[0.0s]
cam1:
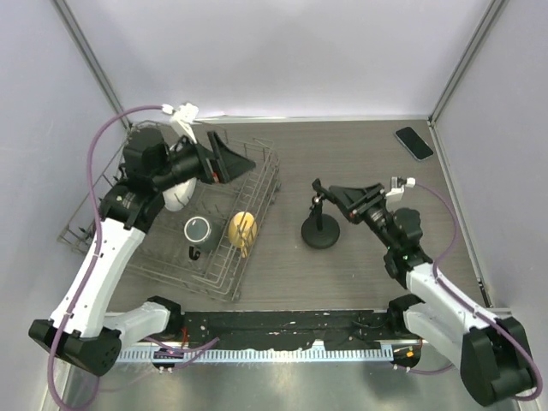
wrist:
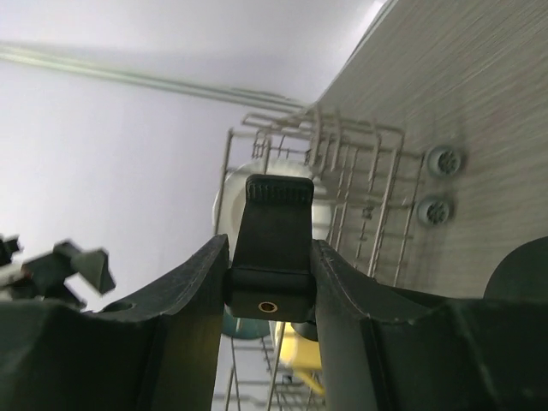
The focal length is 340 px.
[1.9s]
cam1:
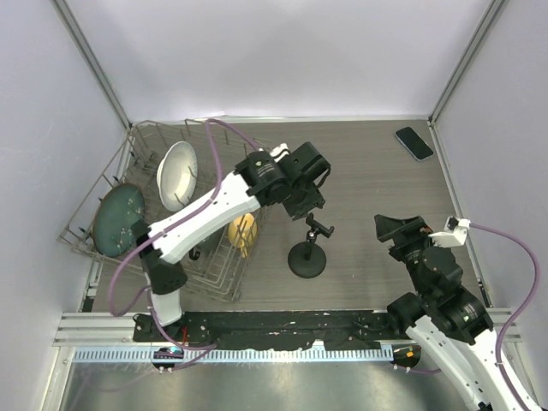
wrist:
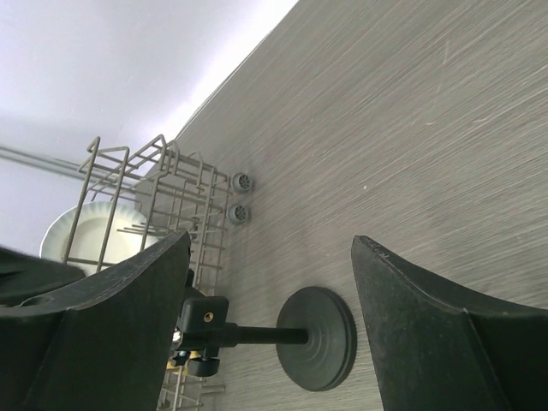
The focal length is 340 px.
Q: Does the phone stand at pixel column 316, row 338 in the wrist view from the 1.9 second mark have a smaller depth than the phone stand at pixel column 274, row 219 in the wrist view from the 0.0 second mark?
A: No.
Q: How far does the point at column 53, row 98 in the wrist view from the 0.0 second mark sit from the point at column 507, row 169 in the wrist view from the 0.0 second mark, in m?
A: 0.968
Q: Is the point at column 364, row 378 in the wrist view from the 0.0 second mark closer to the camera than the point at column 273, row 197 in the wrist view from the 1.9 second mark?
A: Yes.
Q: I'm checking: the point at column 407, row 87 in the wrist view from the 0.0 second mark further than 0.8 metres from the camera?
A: No.
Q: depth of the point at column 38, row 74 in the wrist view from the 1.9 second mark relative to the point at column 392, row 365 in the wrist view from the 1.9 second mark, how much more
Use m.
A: 0.613
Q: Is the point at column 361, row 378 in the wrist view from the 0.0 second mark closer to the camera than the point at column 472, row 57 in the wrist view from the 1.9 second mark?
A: Yes.
